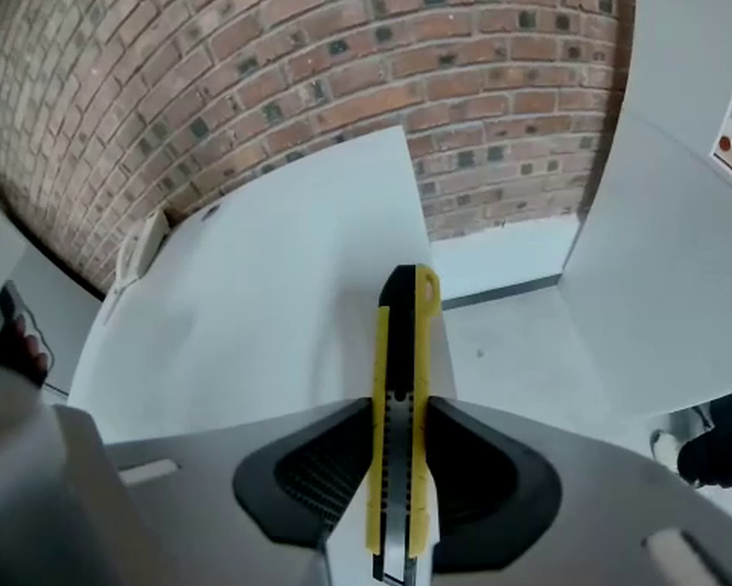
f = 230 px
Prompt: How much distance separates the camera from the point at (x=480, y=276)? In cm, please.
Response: 78.8

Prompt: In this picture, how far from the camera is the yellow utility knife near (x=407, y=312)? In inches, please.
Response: 4.6

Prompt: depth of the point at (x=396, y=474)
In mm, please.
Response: 94

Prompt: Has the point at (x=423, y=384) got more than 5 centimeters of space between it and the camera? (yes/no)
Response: Yes

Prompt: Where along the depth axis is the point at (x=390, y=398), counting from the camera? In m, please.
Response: 0.105

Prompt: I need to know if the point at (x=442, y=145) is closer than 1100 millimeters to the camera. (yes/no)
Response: Yes

